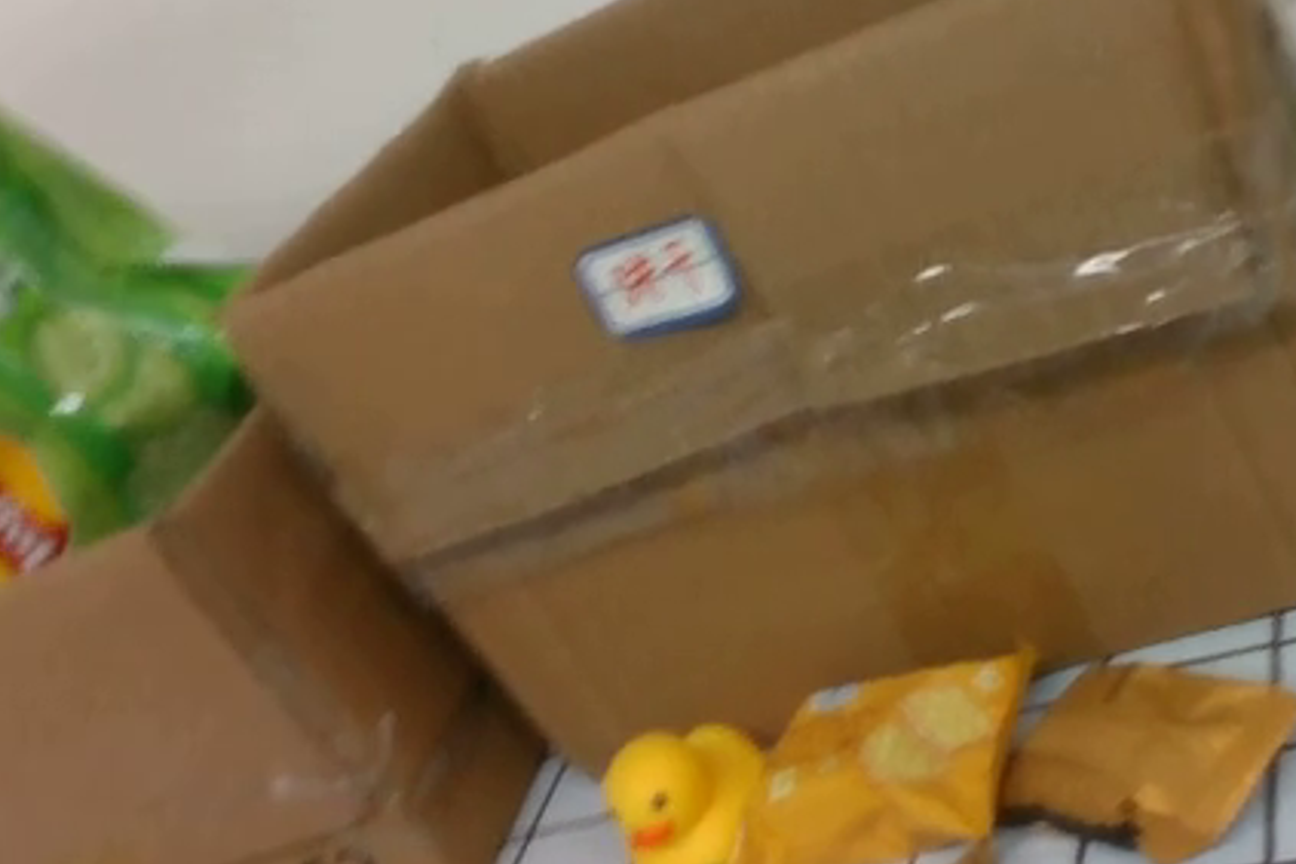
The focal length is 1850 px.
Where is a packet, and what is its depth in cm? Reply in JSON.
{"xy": [1147, 758], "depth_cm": 41.5}
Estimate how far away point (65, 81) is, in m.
0.653
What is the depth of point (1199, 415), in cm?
43.4
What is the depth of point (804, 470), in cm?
46.1
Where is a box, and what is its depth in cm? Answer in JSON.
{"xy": [923, 289], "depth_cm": 41.5}
